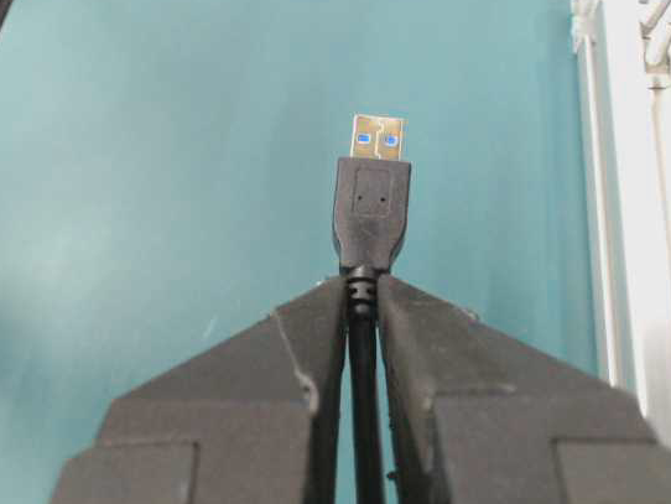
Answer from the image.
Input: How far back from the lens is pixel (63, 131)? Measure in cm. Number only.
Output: 25.5
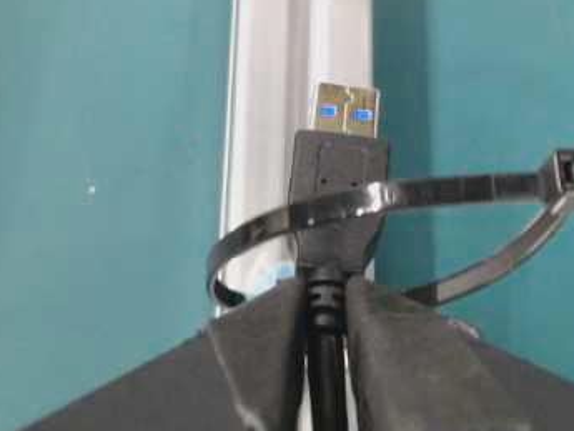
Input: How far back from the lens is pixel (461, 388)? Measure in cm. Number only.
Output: 9.4
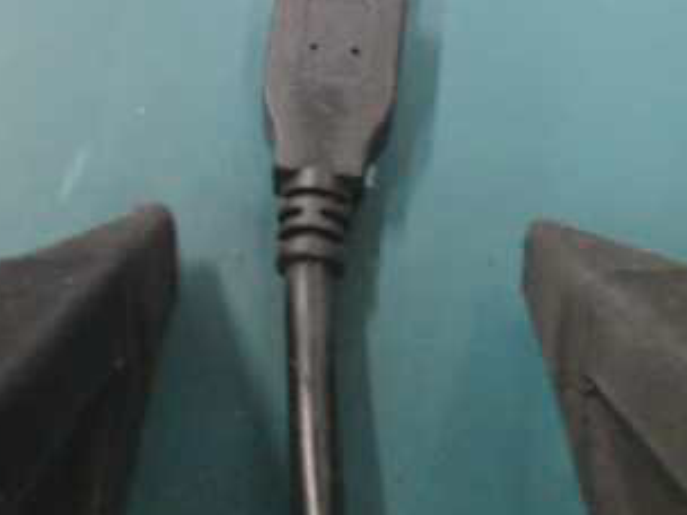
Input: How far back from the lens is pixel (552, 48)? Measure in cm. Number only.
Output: 16.4
